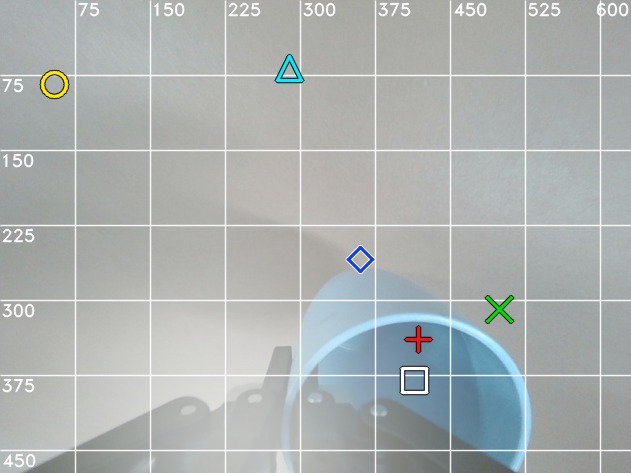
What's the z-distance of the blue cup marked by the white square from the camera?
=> 18.3 cm
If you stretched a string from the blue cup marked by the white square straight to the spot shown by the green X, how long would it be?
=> 11.5 cm
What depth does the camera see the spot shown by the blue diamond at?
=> 25.7 cm
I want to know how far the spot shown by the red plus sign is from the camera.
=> 20.1 cm
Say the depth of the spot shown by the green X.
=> 26.3 cm
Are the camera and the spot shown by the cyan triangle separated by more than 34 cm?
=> nope
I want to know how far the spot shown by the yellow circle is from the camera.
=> 23.4 cm
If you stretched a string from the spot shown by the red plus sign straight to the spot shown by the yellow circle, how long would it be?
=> 26.4 cm
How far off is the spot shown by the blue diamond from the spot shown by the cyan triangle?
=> 12.8 cm
